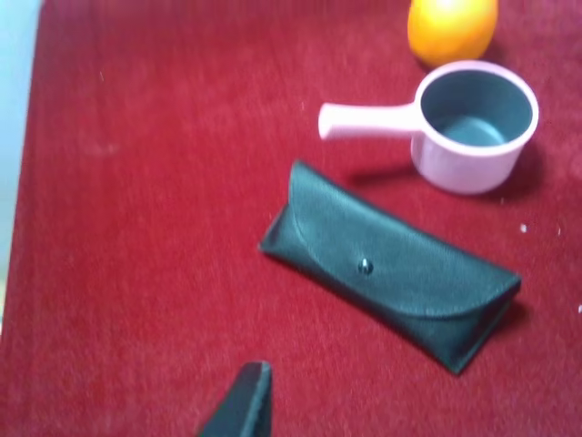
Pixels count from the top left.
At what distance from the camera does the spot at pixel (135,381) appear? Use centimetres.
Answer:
Approx. 32.8 centimetres.
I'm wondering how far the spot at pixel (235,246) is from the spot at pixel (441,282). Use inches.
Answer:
Approx. 5.4 inches.
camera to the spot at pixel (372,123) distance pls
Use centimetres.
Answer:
Approx. 36.4 centimetres.
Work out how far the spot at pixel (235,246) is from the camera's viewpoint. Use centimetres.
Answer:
Approx. 37.4 centimetres.
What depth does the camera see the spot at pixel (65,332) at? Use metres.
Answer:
Approx. 0.344 metres.
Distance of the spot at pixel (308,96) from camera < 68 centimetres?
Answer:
Yes.
